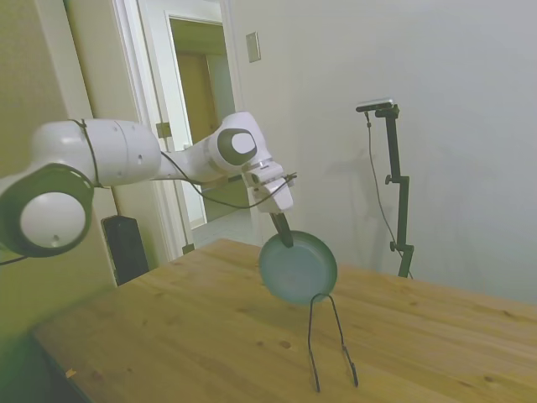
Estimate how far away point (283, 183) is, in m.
0.75
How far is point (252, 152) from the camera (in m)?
0.75
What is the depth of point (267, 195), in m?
0.80
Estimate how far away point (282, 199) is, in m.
0.74
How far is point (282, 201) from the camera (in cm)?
74.2
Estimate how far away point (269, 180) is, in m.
0.76
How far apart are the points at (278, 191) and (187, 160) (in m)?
0.23
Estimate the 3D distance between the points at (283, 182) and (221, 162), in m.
0.14
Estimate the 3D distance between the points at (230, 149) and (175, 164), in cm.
13.2
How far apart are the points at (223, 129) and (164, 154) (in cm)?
13.8
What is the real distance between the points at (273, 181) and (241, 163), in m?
0.09
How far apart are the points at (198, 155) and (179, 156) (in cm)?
4.5
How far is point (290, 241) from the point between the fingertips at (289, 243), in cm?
1.0
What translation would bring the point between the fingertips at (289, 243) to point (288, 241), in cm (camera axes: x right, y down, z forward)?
-0.3, -0.6, -1.0
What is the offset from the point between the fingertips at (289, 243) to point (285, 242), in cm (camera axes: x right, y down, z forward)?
-0.9, -0.4, -1.2
